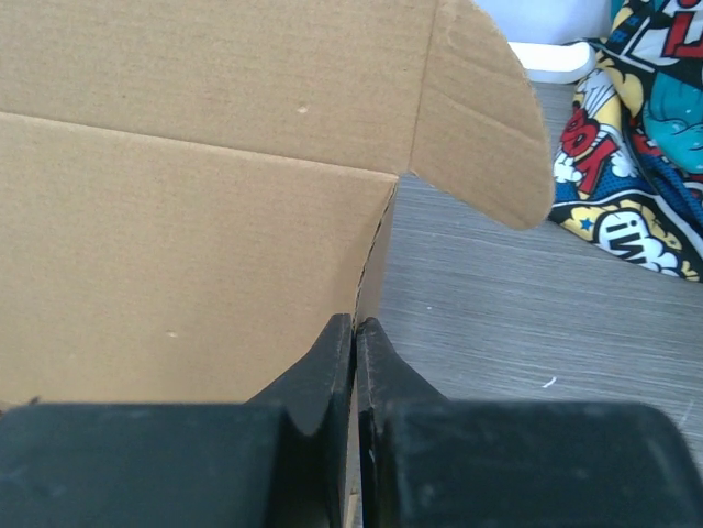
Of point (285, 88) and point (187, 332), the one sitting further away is point (187, 332).
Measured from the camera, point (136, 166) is 16.9 centimeters away.
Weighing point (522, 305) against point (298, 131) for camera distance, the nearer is point (298, 131).
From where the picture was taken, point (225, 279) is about 19.3 centimeters away.
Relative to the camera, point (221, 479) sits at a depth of 3.1 centimeters.
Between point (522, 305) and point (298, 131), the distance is 27.2 centimeters.
